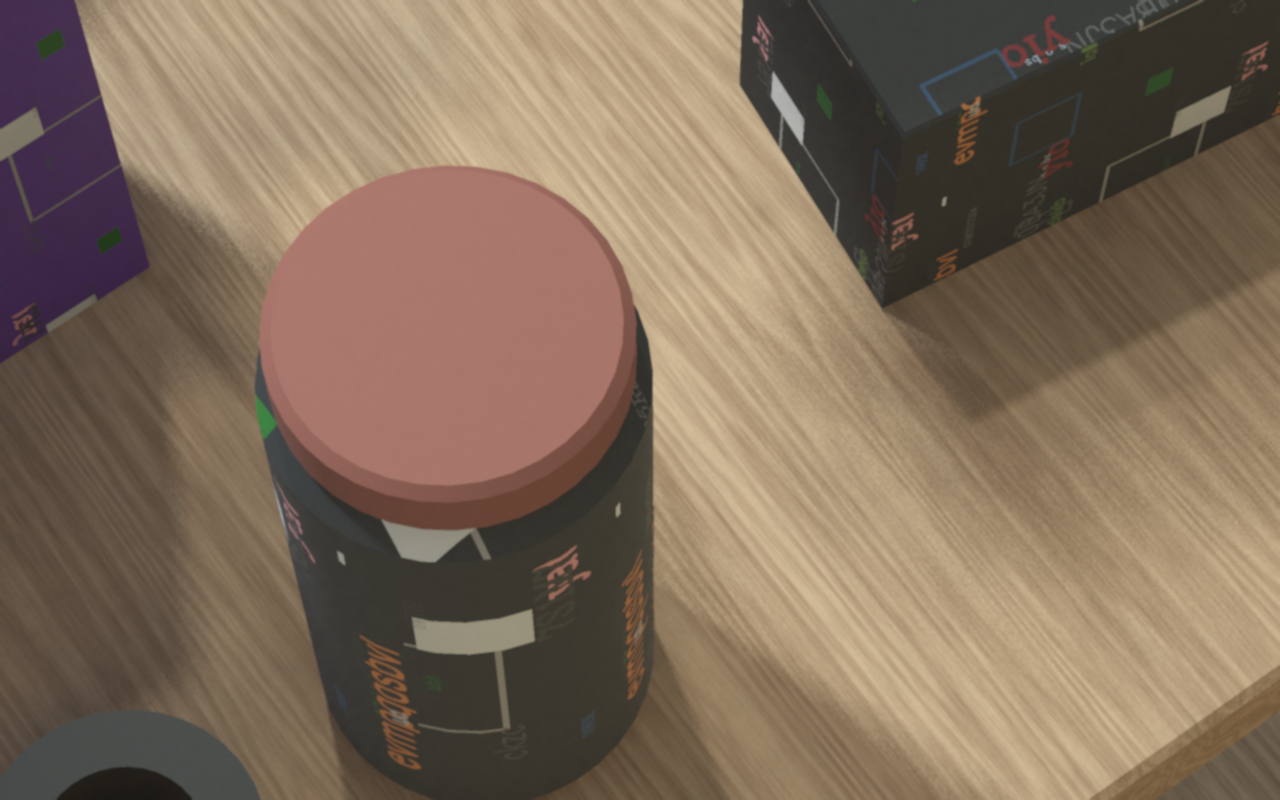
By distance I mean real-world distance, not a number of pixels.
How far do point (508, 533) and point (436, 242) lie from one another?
48 mm

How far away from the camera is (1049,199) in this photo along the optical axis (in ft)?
2.358

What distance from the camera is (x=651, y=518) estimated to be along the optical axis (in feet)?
2.026

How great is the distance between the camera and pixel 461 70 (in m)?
0.749

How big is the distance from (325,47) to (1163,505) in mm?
202

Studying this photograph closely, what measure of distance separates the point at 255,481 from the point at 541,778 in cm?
9.2

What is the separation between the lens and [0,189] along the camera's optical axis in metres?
0.668

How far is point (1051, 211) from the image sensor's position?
725 millimetres

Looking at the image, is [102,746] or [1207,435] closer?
[102,746]

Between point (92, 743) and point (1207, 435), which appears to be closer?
point (92, 743)

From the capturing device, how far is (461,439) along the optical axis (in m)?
0.552

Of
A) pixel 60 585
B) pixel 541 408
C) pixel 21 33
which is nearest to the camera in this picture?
pixel 541 408

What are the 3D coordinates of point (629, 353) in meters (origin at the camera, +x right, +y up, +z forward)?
(-0.002, 0.007, 0.559)

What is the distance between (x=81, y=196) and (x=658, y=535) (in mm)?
132

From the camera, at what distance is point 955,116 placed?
0.663 metres

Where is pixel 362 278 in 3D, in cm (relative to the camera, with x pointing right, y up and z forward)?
(-4.4, 1.9, 56.4)

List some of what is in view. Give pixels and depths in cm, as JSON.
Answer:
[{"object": "jar", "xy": [465, 478], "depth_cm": 54.9}]

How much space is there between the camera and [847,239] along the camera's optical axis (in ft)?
2.373
